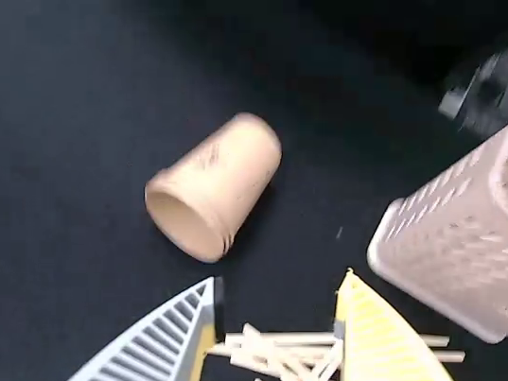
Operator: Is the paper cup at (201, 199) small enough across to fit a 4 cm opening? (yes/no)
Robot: no
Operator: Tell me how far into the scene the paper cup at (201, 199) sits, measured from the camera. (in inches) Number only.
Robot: 12.3
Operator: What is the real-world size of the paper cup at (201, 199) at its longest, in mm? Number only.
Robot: 127
